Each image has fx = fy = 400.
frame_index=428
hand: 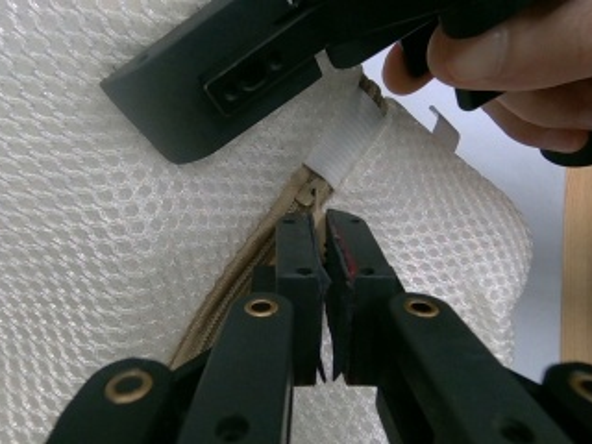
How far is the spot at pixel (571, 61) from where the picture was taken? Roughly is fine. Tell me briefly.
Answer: Maybe 68 mm.
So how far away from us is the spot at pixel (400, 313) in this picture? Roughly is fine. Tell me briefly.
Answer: Somewhere near 67 mm.
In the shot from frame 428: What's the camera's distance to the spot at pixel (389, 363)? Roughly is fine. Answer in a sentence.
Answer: It's 72 mm away.
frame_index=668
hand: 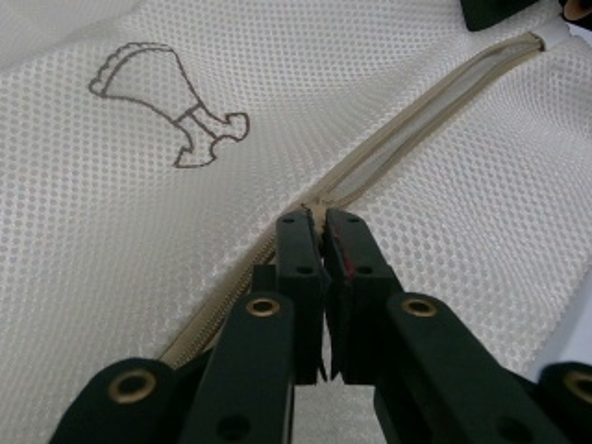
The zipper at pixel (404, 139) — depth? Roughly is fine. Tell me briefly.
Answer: Roughly 181 mm from the viewpoint.
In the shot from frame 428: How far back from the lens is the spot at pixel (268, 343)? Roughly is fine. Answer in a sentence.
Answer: It's 62 mm away.
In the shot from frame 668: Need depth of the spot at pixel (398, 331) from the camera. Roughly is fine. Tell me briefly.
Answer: Close to 65 mm.
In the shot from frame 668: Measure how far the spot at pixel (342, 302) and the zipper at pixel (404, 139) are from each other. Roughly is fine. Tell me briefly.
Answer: Close to 121 mm.
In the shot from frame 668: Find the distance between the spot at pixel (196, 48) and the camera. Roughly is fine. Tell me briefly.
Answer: 214 mm, roughly.
